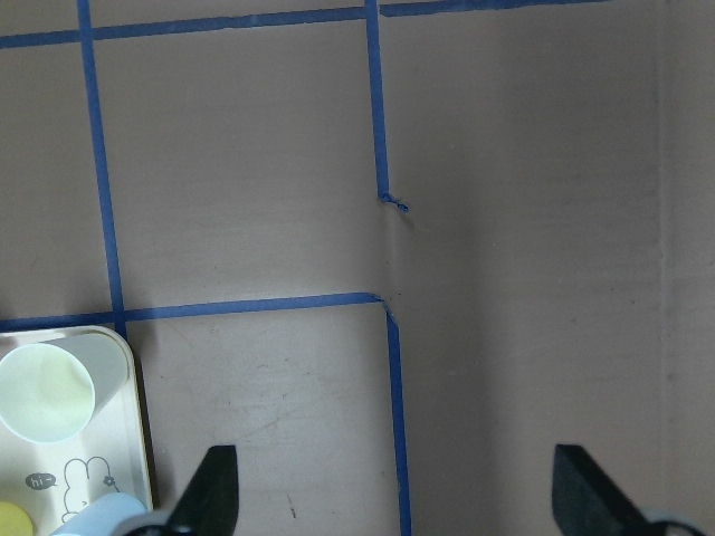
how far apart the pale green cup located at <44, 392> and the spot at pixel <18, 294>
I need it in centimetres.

9.3 centimetres.

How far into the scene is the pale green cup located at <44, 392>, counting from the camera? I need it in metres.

0.431 metres.

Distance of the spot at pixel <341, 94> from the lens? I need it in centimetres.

43.8 centimetres.

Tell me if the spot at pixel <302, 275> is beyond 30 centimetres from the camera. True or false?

True.

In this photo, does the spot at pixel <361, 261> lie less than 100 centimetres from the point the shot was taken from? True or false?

True.

